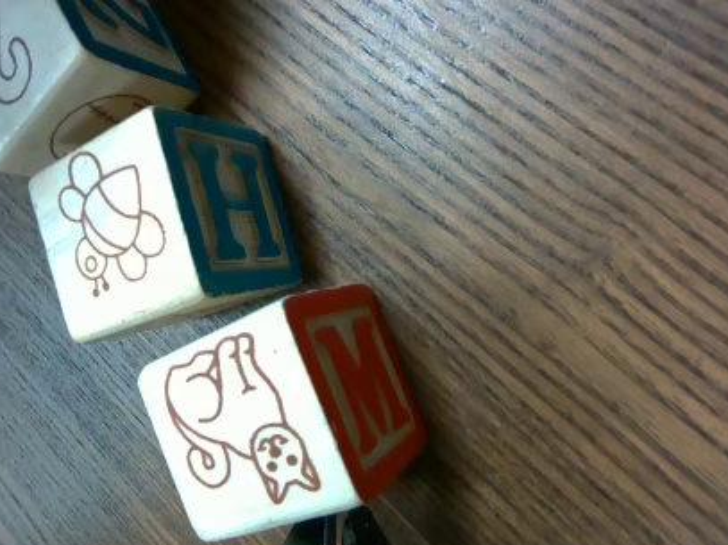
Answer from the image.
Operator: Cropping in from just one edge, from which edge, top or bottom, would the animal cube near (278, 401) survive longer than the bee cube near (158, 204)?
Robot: top
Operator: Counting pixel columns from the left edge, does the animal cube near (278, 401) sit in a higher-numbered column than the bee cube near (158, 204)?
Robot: yes
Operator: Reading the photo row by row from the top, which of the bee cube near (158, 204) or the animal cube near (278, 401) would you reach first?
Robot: the bee cube
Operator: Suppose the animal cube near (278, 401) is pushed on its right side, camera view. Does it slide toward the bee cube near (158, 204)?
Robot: yes
